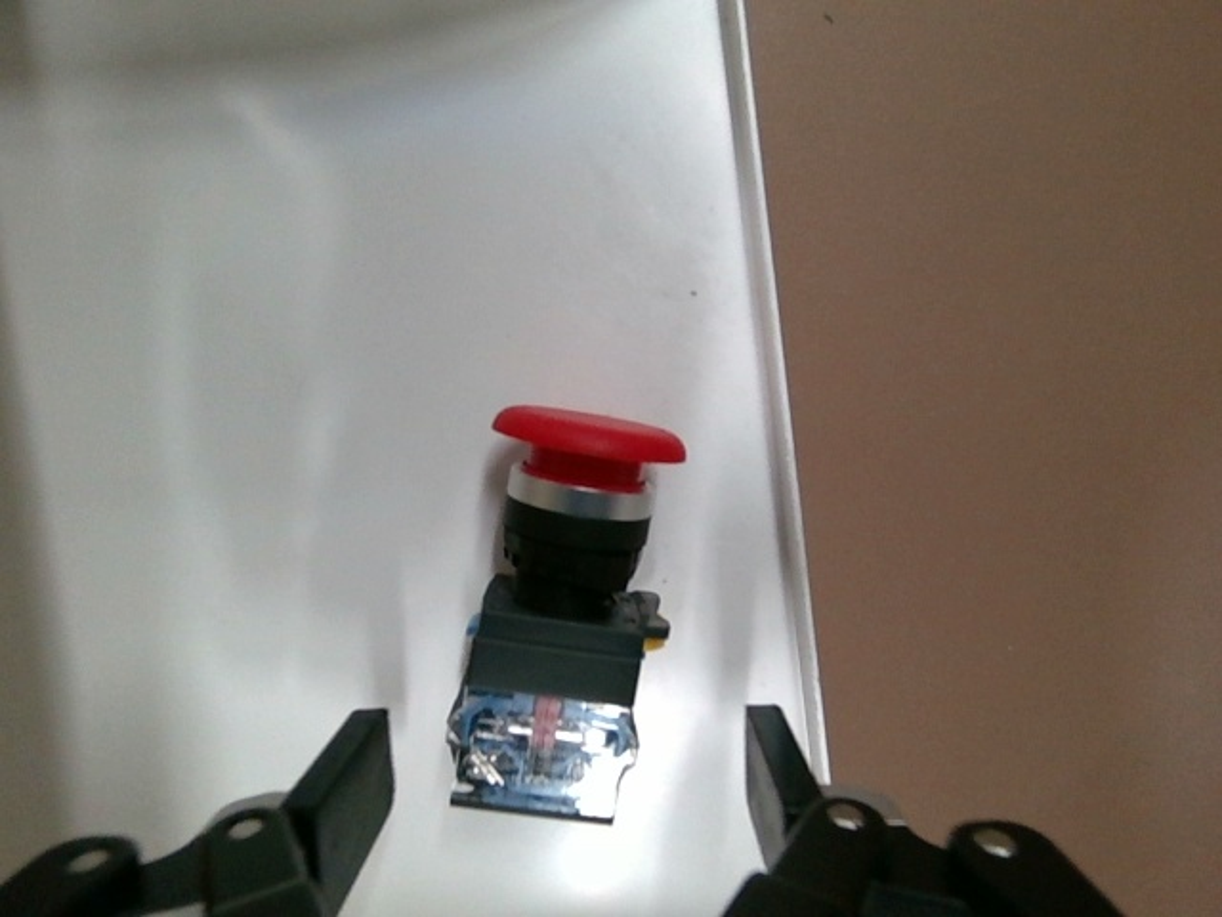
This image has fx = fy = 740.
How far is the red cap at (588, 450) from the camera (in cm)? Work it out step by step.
Actual size: about 3.2 cm
Edges: (516, 439), (672, 463)
Apparent size = sqrt((672 - 516)^2 + (463 - 439)^2) = 158 px
Distance = focal length * actual size / apparent size = 740 * 3.2 / 158 = 15.0 cm
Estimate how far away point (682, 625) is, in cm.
17.2
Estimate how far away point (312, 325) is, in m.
0.17
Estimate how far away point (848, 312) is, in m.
0.32
